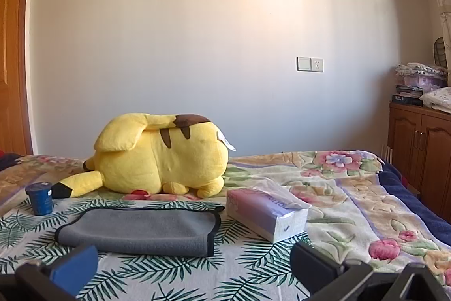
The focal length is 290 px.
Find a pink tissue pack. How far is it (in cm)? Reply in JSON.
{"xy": [267, 210], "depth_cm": 51.0}
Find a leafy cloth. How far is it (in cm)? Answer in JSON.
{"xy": [170, 292], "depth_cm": 38.5}
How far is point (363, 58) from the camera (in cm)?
152.0
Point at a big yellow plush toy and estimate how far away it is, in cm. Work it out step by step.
Pixel: (160, 157)
Endpoints: (145, 113), (145, 191)
Size in the image = 191 - 113 = 78 px
Actual size ~ 21.9 cm
Distance = focal length * actual size / size in the image = 290 * 21.9 / 78 = 81.4 cm
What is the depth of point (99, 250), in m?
0.481
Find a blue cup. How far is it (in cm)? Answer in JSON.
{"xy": [38, 199], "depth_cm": 60.4}
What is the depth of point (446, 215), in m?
1.013
